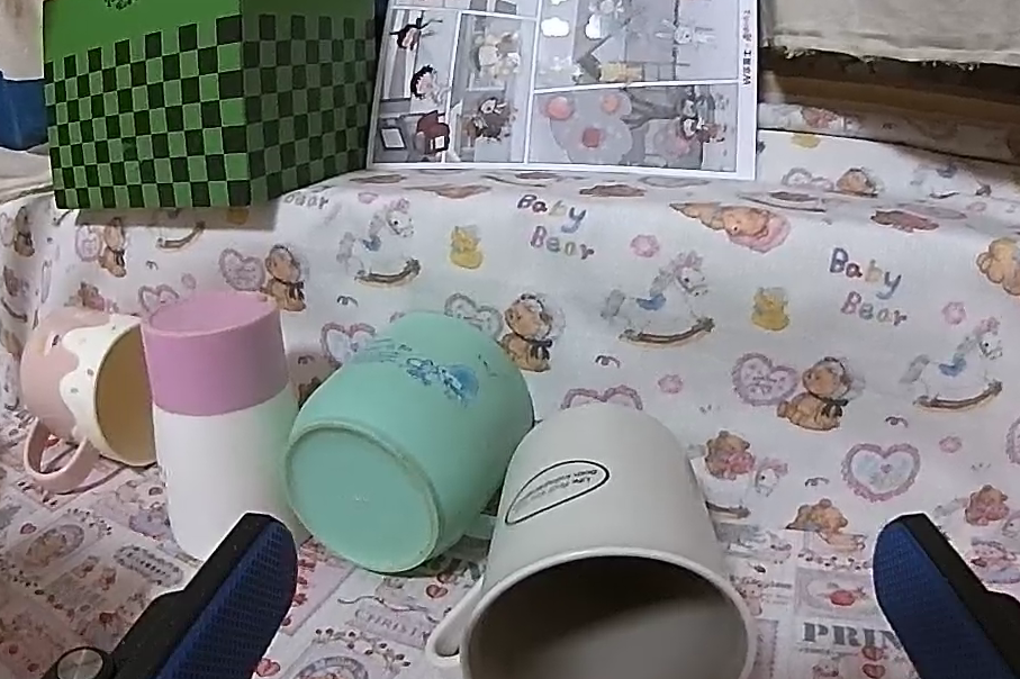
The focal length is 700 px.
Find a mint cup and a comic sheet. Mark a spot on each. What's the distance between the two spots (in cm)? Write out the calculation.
Mint cup: pixel (404, 432), depth ≈ 24.5 cm
Comic sheet: pixel (567, 50), depth ≈ 37.6 cm
Difference in the image plane ≈ 20.2 cm
Depth difference = 37.6 − 24.5 = 13.1 cm
Distance = √(difference in the image plane² + depth difference²) = √(20.2² + 13.1²) = 24.1 cm
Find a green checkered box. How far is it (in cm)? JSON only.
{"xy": [213, 78], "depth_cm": 28.0}
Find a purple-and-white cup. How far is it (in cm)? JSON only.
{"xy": [218, 421], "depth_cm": 25.1}
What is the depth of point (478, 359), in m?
0.296
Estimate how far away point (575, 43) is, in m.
0.375
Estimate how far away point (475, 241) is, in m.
0.297
